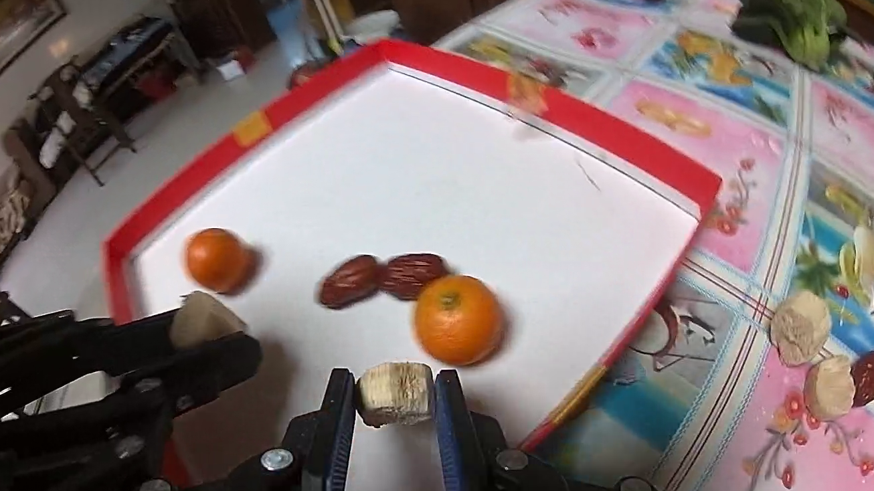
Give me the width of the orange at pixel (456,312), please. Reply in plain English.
Edge to edge, the orange at pixel (456,312) spans 0.031 m.
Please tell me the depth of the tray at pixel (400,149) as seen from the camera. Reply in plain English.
From the lens, the tray at pixel (400,149) is about 0.233 m away.
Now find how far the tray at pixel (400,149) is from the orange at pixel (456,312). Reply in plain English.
A string stretched from the orange at pixel (456,312) to the tray at pixel (400,149) would measure 0.132 m.
